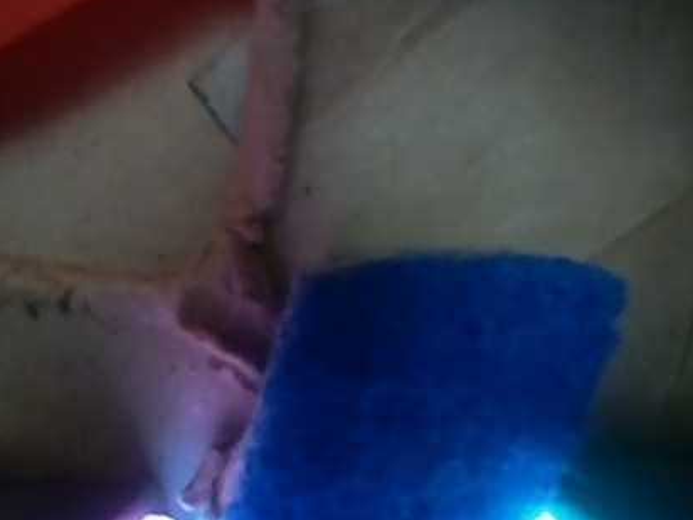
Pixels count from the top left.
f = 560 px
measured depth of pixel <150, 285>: 55 mm
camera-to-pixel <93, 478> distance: 58 mm
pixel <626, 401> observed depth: 64 mm
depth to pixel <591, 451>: 64 mm
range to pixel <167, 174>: 55 mm
